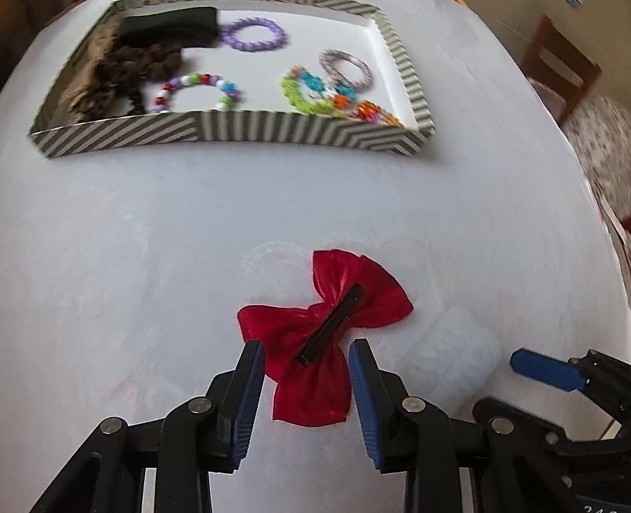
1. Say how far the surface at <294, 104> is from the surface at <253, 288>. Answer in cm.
The distance is about 16.1 centimeters.
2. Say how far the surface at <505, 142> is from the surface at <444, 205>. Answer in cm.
The distance is about 18.2 centimeters.
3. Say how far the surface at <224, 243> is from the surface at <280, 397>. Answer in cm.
The distance is about 9.9 centimeters.
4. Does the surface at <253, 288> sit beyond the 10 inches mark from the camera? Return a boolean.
False
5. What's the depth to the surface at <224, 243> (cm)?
It's about 18.5 centimeters away.
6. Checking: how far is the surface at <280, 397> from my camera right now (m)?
Around 0.151 meters.
